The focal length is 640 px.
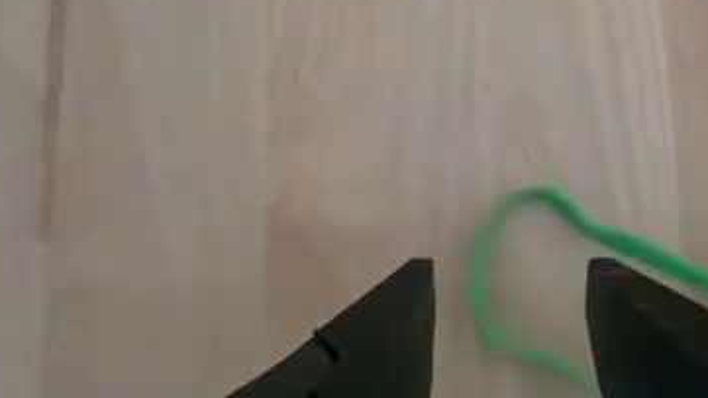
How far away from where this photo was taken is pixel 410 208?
13.8 centimetres

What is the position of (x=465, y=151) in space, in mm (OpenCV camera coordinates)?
(25, -10, 139)

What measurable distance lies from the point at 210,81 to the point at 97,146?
0.092 feet

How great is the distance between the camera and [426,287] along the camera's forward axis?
3.68 inches

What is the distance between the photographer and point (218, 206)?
14.2 cm

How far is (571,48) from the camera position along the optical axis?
0.457ft

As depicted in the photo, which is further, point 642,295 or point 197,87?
point 197,87

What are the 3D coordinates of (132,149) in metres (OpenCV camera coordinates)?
(-0.047, -0.011, 0.146)

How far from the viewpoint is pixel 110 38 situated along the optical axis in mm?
150

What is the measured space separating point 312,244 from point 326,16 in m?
0.052

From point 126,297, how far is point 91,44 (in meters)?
0.057

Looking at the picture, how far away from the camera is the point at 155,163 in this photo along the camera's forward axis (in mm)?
145

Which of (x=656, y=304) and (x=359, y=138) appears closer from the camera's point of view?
(x=656, y=304)

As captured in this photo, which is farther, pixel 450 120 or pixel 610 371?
pixel 450 120

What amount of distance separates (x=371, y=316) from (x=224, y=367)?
67 mm

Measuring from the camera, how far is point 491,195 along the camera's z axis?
137 mm

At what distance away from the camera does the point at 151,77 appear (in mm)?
148
